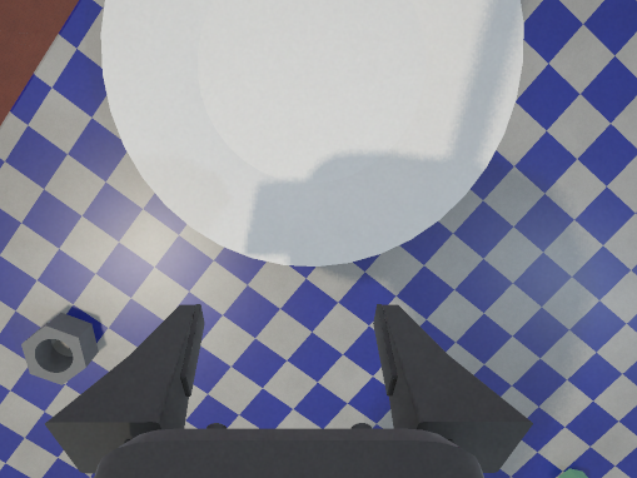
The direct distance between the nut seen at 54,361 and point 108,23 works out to 18.7 cm.
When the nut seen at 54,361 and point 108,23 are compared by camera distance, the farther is the nut seen at 54,361.
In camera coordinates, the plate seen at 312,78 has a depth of 21.4 cm.
